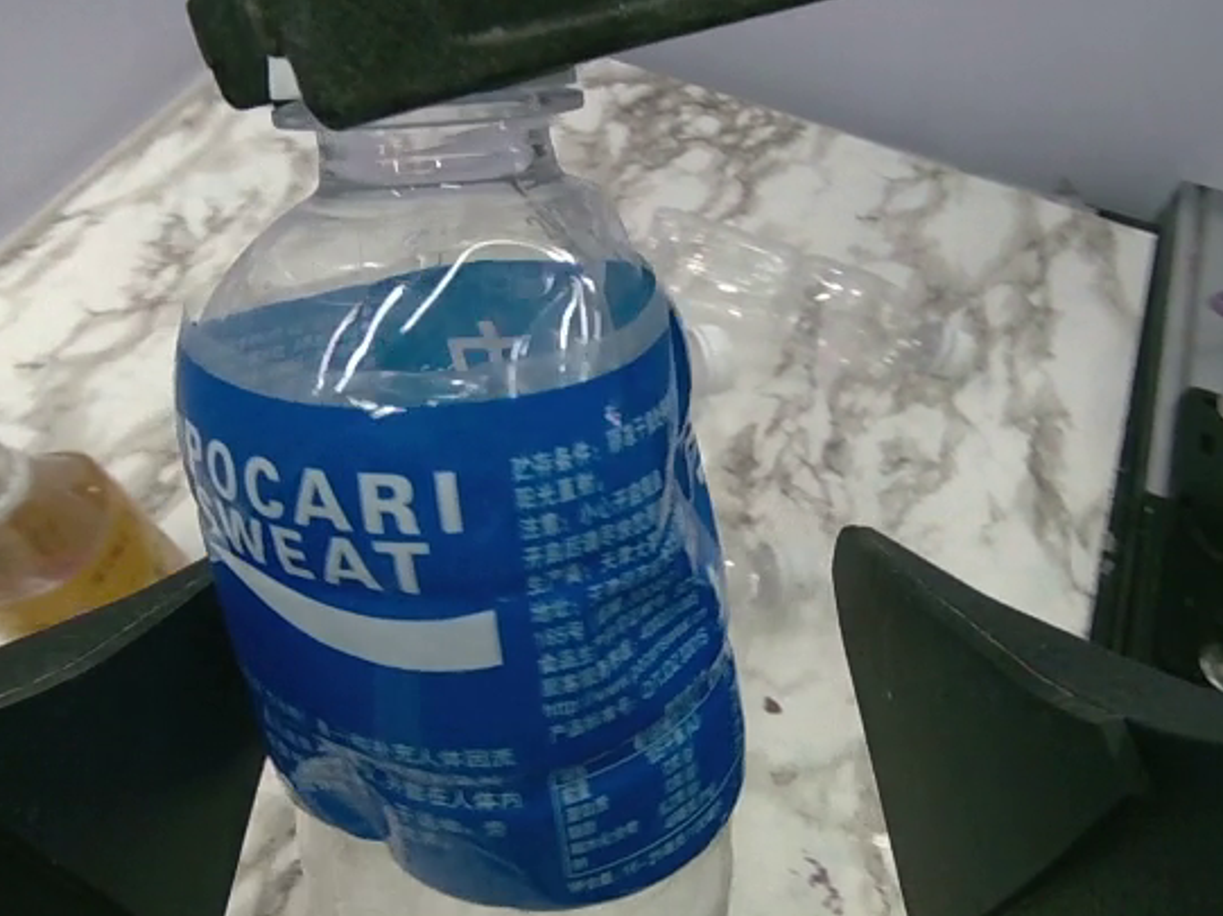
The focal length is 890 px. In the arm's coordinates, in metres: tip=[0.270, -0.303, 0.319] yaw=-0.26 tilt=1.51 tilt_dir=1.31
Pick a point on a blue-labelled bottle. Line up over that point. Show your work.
Blue-labelled bottle: at (466, 607)
Going straight down, the gripper lands at: (568, 548)
Offset right in the image ≈ -0.009 m
Offset up in the image ≈ -0.037 m
Image right, in the arm's axes = (cos(yaw), sin(yaw)) = (cos(-0.26), sin(-0.26)) = (0.966, -0.257)
Image up, in the arm's axes = (-sin(yaw), cos(yaw)) = (0.257, 0.966)
Move = offset right × image right + offset up × image up = -0.009 × (0.966, -0.257) + (-0.037) × (0.257, 0.966) = (-0.018, -0.033) m
Goal = tip + move = (0.270, -0.303) + (-0.018, -0.033) = (0.252, -0.336) m
Length of the move = √((-0.018)² + (-0.033)²) = 0.038 m
Lined up already (within 0.02 m)? 0.038 ≥ 0.02, so no
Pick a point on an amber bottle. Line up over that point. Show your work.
Amber bottle: at (25, 539)
Going straight down, the gripper lands at: (568, 548)
Offset right in the image ≈ -0.193 m
Offset up in the image ≈ 0.080 m
Image right, in the arm's axes = (cos(yaw), sin(yaw)) = (cos(-0.26), sin(-0.26)) = (0.966, -0.257)
Image up, in the arm's axes = (-sin(yaw), cos(yaw)) = (0.257, 0.966)
Move = offset right × image right + offset up × image up = -0.193 × (0.966, -0.257) + 0.080 × (0.257, 0.966) = (-0.166, 0.127) m
Goal = tip + move = (0.270, -0.303) + (-0.166, 0.127) = (0.104, -0.176) m
Length of the move = √((-0.166)² + 0.127²) = 0.209 m
Lined up already (within 0.02 m)? 0.209 ≥ 0.02, so no
